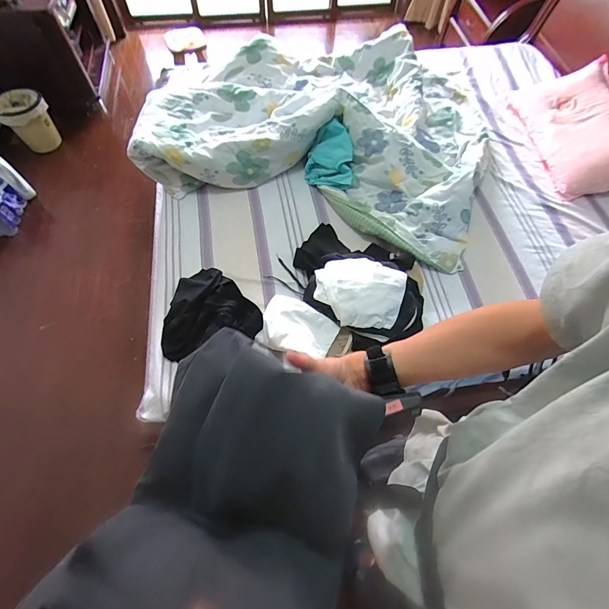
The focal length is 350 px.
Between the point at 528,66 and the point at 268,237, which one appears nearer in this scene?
the point at 268,237

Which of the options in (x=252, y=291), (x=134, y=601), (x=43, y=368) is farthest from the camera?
(x=43, y=368)

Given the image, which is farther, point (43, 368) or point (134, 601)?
point (43, 368)

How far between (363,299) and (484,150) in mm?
993

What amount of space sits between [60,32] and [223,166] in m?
1.44

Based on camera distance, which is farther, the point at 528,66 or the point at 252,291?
the point at 528,66

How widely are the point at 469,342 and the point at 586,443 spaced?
192 mm

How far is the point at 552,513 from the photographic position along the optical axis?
25.0 centimetres

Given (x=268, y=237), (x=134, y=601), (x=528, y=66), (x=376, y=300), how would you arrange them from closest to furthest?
1. (x=134, y=601)
2. (x=376, y=300)
3. (x=268, y=237)
4. (x=528, y=66)

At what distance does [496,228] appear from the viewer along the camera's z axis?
4.343 ft

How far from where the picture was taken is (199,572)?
0.950 feet

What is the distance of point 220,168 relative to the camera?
1327mm

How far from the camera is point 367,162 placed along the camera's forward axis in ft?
4.49

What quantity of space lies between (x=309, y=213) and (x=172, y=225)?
20.59 inches

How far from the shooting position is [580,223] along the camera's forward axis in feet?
4.53

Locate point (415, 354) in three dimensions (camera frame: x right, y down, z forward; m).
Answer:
(0.143, 0.064, 0.457)

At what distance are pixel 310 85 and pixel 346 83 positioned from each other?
17.0 centimetres

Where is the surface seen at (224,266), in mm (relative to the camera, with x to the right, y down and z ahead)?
(-278, -132, 1233)

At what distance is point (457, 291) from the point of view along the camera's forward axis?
1259 mm

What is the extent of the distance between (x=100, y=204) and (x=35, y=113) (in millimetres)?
551

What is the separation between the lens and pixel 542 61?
175.4 centimetres

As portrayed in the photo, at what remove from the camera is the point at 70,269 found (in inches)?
70.46

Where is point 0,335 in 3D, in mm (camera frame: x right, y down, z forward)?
(-1404, 142, 1635)
